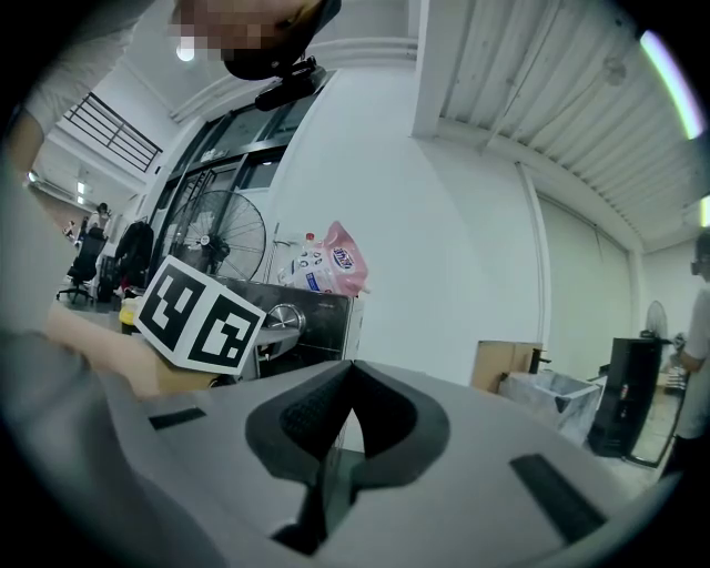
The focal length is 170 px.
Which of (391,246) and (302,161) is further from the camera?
(302,161)

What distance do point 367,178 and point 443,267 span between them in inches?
33.76

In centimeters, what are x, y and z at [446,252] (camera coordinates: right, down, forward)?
(60.2, -19.4, 102.4)

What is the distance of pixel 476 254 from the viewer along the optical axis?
3.287 feet

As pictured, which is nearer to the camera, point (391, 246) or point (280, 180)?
point (391, 246)

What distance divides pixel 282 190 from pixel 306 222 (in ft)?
1.367

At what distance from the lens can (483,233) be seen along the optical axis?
1.016m

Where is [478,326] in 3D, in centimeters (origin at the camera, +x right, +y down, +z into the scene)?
(80.7, 29.6, 93.7)

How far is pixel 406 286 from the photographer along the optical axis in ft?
3.344

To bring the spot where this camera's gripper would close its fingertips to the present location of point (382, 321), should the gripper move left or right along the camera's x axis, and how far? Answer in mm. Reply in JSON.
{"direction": "right", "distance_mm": 170}

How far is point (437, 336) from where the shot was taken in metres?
0.958

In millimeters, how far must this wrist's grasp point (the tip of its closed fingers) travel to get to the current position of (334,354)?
186

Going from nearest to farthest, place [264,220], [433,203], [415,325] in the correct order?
[415,325] → [433,203] → [264,220]

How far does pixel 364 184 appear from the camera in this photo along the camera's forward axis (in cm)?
114.8

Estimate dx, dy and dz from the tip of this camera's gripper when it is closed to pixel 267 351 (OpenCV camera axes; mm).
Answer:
(-98, 30, 73)

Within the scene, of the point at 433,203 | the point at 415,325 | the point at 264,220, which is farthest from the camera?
the point at 264,220

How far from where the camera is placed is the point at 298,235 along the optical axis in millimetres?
1139

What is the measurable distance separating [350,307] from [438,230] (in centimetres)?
103.2

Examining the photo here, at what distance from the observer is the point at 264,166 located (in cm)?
183.5

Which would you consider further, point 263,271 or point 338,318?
point 263,271

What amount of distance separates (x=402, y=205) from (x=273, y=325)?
1.134m

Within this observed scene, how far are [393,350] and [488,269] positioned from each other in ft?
2.806

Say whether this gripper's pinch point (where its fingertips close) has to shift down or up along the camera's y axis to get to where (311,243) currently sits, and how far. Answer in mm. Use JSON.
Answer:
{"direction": "up", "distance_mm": 198}

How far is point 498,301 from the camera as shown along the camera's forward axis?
944 mm

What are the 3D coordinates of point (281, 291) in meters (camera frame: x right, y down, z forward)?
(-0.135, 0.017, 0.290)

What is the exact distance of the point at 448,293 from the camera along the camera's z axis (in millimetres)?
988

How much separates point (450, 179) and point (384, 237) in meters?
0.765
